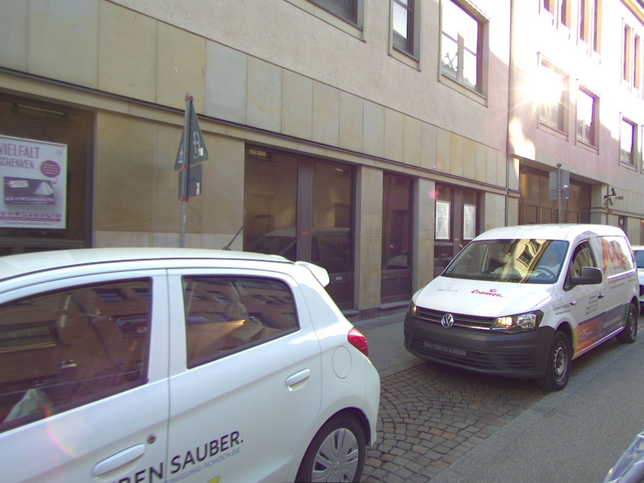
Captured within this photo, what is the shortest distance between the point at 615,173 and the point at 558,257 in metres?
15.1

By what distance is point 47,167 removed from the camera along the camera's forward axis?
4.21 m

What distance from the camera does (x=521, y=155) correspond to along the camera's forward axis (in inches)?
464

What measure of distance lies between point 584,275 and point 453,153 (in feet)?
17.3

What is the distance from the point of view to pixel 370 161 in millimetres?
7267

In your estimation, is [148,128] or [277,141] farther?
[277,141]

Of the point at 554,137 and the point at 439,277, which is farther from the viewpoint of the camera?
the point at 554,137

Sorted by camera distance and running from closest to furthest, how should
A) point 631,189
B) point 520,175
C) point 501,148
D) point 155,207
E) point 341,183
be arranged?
1. point 155,207
2. point 341,183
3. point 501,148
4. point 520,175
5. point 631,189

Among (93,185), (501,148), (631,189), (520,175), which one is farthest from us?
(631,189)

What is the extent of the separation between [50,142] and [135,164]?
82 centimetres

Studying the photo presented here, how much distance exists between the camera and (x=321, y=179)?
683 centimetres

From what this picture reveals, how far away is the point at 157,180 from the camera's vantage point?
15.8 ft

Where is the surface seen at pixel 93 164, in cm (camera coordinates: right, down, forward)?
(-252, -82, 445)

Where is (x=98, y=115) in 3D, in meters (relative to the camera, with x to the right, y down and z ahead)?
(-2.44, -1.32, 4.40)

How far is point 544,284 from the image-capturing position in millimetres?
4303

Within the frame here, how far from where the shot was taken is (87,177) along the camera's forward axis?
439 cm

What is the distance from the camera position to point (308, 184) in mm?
6507

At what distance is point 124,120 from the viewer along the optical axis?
4567 millimetres

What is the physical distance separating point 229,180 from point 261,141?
802mm

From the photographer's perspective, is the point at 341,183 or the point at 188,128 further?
the point at 341,183

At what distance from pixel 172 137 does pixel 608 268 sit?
5937mm

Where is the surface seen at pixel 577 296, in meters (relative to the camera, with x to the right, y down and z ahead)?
(2.87, 0.60, 4.45)

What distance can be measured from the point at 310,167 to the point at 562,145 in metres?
10.8
